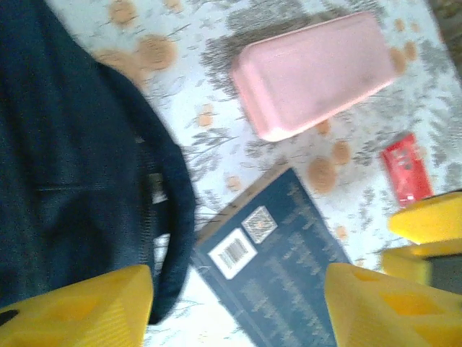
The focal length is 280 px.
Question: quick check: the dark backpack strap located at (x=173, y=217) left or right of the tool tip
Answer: left

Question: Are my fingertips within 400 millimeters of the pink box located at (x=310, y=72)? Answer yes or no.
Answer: yes

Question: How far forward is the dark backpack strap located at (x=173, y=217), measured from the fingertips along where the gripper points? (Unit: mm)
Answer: 69

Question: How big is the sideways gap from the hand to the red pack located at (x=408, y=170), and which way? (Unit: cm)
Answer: 22.4 to the right

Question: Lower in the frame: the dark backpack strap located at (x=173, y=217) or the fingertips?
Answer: the fingertips

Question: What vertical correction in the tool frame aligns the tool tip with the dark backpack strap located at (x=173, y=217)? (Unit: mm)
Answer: 24 down

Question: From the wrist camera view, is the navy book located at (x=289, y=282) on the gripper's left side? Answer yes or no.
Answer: no

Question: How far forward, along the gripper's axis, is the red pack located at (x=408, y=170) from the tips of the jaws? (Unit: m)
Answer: 0.260

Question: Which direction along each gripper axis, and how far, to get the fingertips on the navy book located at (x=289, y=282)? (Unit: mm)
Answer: 49 to the right, 132 down, 121 forward

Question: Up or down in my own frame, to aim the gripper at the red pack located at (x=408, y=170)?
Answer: down

